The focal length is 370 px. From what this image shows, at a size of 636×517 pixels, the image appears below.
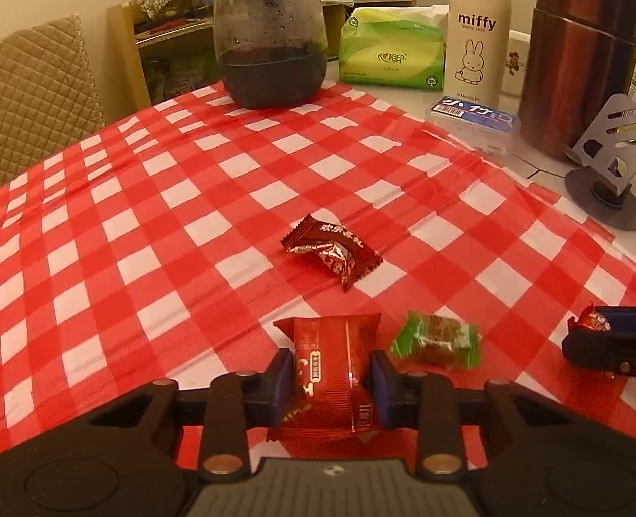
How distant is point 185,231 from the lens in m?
0.249

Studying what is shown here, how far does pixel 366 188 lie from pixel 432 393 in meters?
0.200

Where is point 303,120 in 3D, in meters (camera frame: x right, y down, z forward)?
(-0.015, -0.140, 0.360)

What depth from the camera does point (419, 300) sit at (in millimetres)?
196

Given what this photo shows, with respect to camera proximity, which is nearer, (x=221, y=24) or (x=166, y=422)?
(x=166, y=422)

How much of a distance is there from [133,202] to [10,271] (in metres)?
0.127

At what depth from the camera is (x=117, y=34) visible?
77.5cm

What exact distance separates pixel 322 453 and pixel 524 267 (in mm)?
162

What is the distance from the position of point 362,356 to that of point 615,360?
0.372ft

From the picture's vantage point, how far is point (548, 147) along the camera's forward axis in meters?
0.308

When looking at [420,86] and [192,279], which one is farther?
[420,86]

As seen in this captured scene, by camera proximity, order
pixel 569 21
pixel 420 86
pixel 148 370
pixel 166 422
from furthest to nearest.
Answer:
pixel 420 86 → pixel 569 21 → pixel 148 370 → pixel 166 422

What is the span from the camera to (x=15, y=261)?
0.794 feet

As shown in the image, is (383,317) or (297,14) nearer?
(383,317)

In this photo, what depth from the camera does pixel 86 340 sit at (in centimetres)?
18.7

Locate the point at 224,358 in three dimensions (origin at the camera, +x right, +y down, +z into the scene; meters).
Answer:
(-0.047, 0.049, 0.177)

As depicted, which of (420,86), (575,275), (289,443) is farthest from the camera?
(420,86)

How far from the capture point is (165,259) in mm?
230

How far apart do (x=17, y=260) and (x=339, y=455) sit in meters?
0.295

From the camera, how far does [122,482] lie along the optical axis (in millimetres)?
50

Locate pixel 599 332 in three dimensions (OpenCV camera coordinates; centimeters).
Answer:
(12.5, 3.3, 13.0)

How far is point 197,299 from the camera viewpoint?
20.5 cm

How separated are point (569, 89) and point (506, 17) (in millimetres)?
101
